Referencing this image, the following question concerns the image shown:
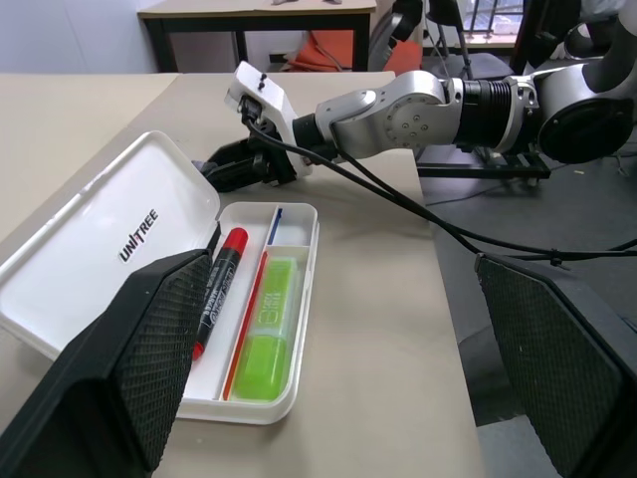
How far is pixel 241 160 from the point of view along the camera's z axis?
1.230 feet

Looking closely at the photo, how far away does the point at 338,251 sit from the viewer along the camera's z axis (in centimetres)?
32.1

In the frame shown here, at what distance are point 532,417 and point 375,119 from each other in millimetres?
287

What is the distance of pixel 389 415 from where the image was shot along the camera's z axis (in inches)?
8.46

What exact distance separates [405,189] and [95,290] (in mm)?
280

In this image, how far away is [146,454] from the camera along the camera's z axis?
6.6cm

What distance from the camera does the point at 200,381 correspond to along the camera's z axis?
9.00 inches

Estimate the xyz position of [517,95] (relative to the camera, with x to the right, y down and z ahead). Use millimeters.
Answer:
(159, -117, 311)

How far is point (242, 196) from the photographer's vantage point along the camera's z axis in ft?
1.265

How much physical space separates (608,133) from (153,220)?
343 millimetres

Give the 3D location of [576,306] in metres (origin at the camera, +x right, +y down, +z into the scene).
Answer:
(0.045, 0.011, 0.068)

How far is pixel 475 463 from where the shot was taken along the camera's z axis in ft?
0.637

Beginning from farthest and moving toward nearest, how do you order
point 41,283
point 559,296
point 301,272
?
point 301,272 → point 41,283 → point 559,296

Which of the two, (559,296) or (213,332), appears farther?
(213,332)

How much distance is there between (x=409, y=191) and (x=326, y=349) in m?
0.195

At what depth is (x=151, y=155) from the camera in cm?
30.0

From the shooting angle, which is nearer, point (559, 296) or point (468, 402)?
point (559, 296)

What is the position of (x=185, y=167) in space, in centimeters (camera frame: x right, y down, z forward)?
(-11.1, -6.1, 32.8)

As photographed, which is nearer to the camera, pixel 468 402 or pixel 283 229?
pixel 468 402

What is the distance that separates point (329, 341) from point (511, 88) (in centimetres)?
25.0

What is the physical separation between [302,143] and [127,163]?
5.90 inches

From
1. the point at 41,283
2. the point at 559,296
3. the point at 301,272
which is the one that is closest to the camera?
the point at 559,296

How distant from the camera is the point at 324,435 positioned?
0.207 metres
